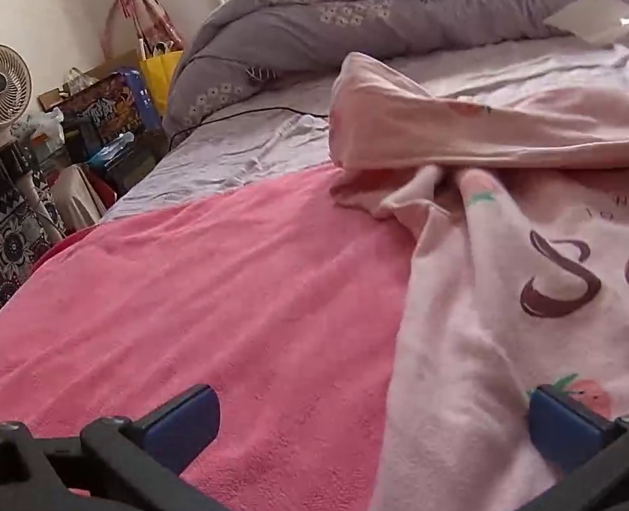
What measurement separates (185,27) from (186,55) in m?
1.50

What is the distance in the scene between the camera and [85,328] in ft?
0.96

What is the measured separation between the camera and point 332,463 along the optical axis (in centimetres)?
14.6

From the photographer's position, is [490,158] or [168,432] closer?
[168,432]

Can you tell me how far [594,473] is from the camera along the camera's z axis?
6.6 cm

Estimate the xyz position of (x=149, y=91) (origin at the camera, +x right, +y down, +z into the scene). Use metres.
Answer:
(-0.725, -0.704, 1.942)

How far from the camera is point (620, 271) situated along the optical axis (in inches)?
6.71

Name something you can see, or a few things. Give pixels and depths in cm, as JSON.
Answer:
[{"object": "pale pink shirt", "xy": [620, 309], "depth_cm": 15.5}, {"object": "white paper", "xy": [594, 19], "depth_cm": 64.7}, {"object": "pink blanket", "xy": [190, 276], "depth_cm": 31.5}]

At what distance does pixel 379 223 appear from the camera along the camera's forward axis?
0.29 meters

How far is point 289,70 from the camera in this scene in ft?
3.07

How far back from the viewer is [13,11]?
5.495 ft

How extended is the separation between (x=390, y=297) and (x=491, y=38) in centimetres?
77.3

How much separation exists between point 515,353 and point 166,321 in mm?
190

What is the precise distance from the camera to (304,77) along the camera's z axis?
947mm

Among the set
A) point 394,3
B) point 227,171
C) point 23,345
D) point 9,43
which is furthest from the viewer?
point 9,43

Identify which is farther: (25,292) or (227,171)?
(227,171)

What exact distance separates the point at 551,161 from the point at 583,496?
0.23 m

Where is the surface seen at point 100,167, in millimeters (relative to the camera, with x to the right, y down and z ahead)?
(-783, -321, 1629)
